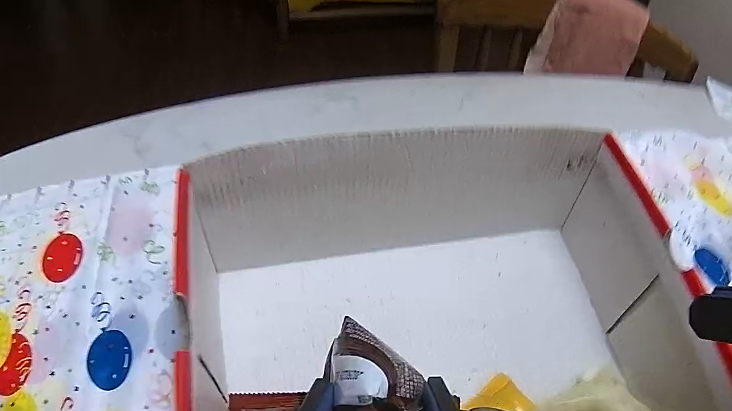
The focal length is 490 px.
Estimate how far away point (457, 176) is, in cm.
32.0
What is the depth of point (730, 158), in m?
0.461
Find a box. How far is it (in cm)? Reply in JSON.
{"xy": [512, 249], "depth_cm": 37.7}
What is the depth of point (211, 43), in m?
1.784
